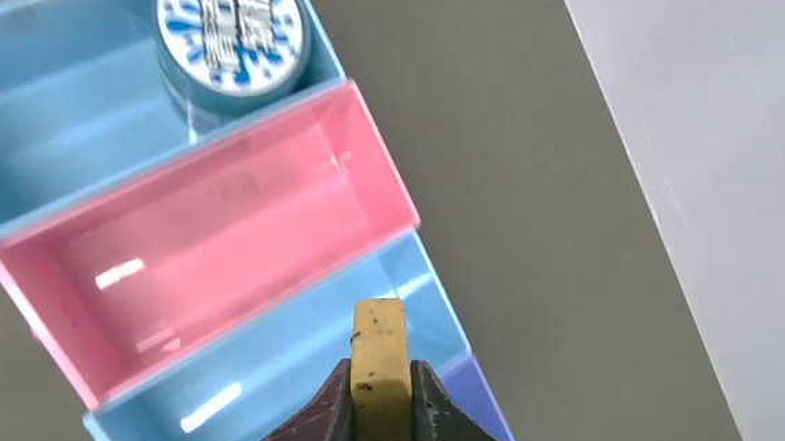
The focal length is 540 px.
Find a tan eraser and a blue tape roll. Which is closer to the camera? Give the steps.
Tan eraser: at (378, 362), depth ≈ 12.9 cm
Blue tape roll: at (228, 26), depth ≈ 22.3 cm
Comparison: 12.9 < 22.3
Closer to the camera: tan eraser
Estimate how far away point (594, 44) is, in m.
0.37
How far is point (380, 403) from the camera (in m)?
0.12
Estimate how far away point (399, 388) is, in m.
0.12
